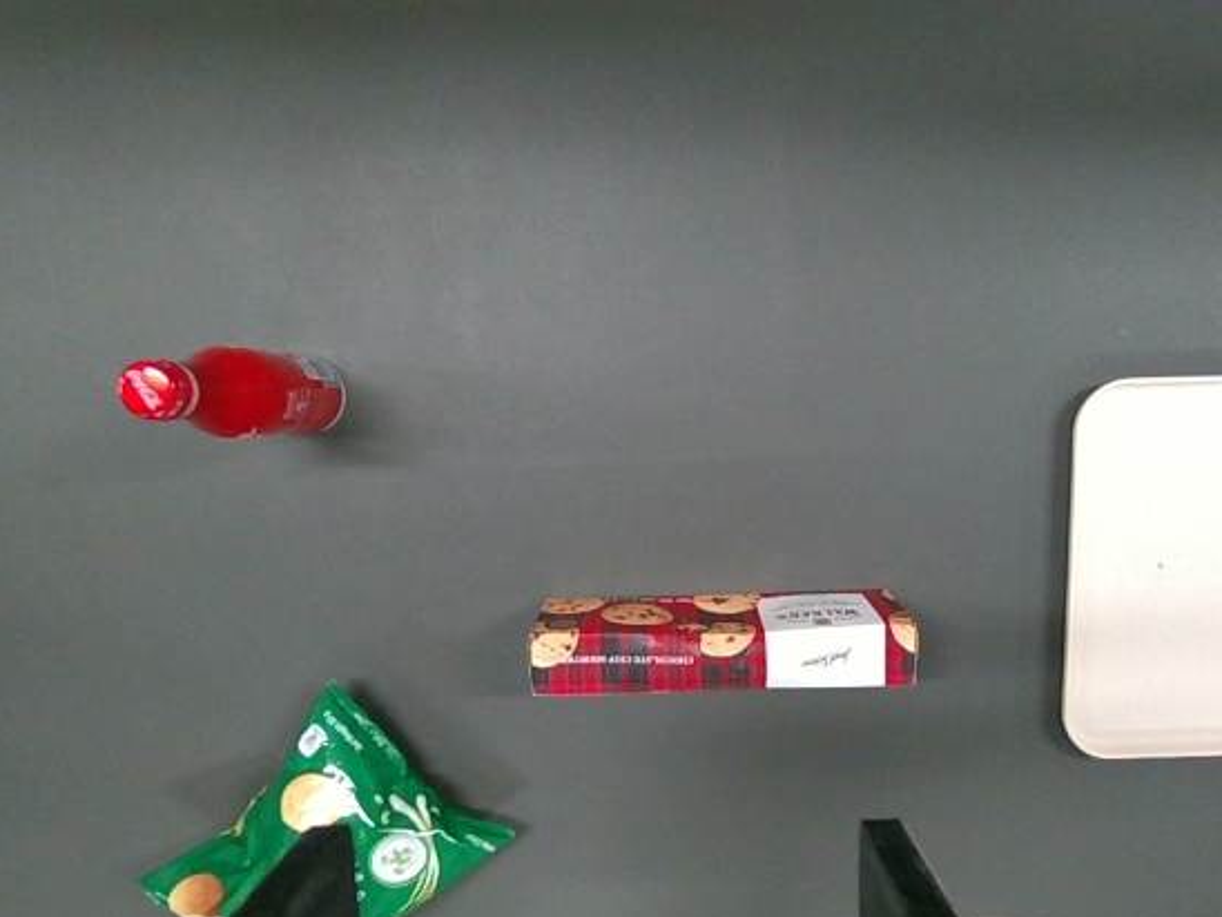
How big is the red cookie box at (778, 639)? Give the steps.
True span ≈ 23.5 cm
Edge pixels: (529, 646), (917, 636)
Span in pixels = √((917 − 529)² + (646 − 636)²) = 388 px
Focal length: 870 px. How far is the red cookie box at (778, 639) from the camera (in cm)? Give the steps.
Depth = focal length × true span / span in pixels = 870 × 23.5 / 388 = 52.7 cm
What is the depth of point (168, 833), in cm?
63.6
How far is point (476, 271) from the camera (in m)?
0.577
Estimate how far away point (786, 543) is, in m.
0.609
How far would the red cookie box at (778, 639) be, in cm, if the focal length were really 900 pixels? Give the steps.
Depth = focal length × true span / span in pixels = 900 × 23.5 / 388 = 54.5 cm
